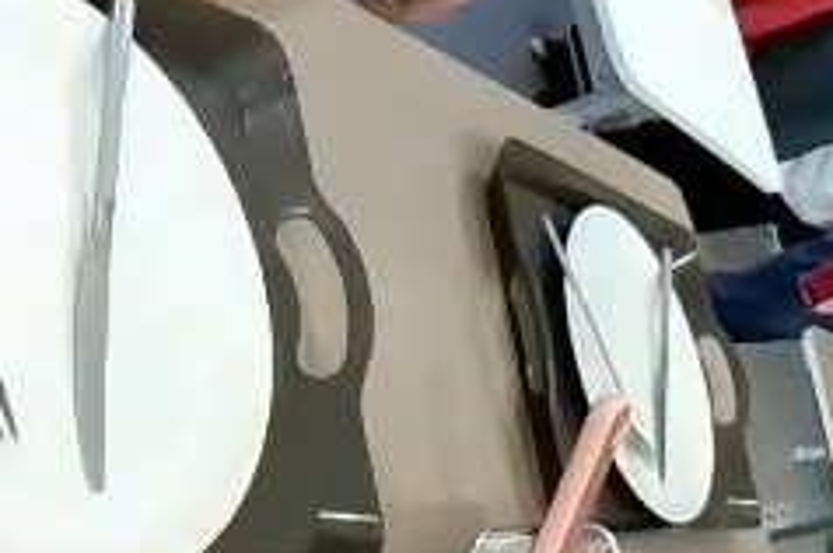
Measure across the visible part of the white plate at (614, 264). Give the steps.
Actual size: about 25.5 cm
Edge pixels: (600, 209), (679, 524)
Apparent size = sqrt((679 - 600)^2 + (524 - 209)^2) = 325 px
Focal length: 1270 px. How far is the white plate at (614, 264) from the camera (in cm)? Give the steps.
Depth = focal length * actual size / apparent size = 1270 * 25.5 / 325 = 99.6 cm
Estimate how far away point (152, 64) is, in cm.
56.4
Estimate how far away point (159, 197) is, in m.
0.55
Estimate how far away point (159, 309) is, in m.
0.53
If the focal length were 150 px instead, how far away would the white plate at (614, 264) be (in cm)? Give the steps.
Depth = focal length * actual size / apparent size = 150 * 25.5 / 325 = 11.8 cm
